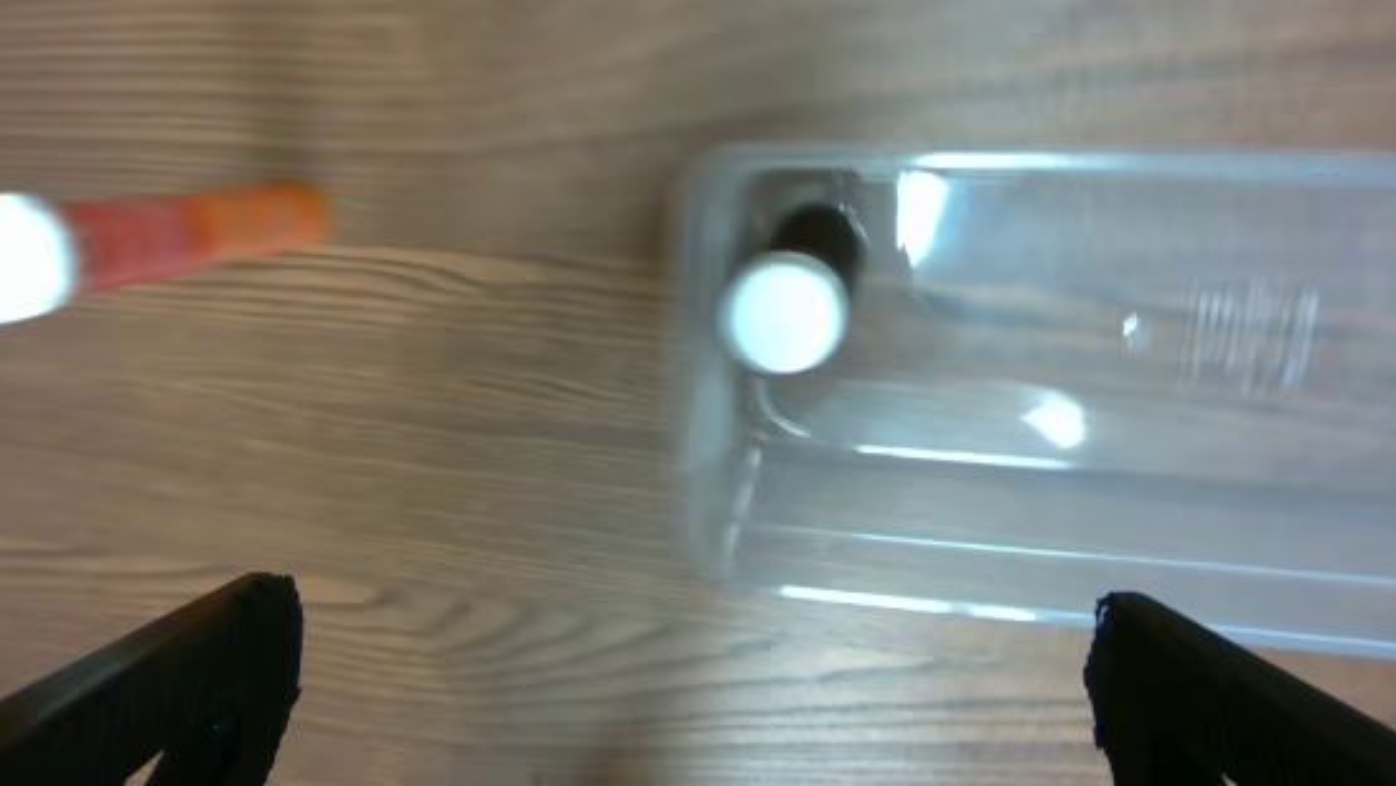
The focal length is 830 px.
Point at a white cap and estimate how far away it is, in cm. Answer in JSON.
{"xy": [781, 316], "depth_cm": 21.2}
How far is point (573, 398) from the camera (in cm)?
35.2
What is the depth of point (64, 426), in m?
0.39
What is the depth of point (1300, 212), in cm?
29.5
